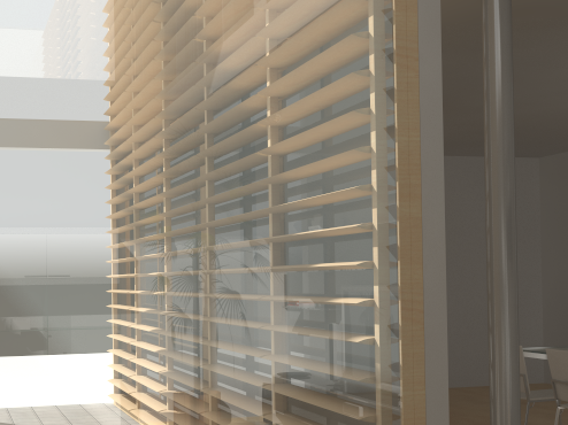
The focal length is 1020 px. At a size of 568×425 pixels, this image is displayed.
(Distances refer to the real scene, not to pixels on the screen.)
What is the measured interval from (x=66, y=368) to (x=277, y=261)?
0.88 m

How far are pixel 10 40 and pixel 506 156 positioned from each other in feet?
6.44

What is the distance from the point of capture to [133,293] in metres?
3.67

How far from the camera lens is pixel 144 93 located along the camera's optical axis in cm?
373

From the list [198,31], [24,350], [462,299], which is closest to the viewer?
[24,350]

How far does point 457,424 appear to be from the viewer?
350 inches

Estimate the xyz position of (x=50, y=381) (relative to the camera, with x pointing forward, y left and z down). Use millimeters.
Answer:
(3556, 826, 599)

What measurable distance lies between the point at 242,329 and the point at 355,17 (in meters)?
1.29

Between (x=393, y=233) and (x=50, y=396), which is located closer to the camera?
(x=50, y=396)

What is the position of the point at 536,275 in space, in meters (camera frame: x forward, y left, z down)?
(12.26, -3.02, 0.75)

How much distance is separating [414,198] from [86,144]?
1.30 meters

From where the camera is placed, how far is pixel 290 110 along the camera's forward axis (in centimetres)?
391

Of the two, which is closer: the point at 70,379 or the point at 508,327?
the point at 70,379

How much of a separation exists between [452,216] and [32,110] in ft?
29.0

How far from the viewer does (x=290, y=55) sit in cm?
392

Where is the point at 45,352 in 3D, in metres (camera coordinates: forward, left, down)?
(3.56, 0.84, 0.49)

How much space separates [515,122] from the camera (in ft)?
31.0

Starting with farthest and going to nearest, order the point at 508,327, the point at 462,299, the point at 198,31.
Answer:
the point at 462,299 → the point at 508,327 → the point at 198,31

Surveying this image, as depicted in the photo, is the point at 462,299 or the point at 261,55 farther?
the point at 462,299

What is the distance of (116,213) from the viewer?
3.67 metres

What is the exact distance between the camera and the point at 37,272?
357cm

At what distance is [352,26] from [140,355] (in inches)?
59.4

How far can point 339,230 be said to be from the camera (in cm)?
394
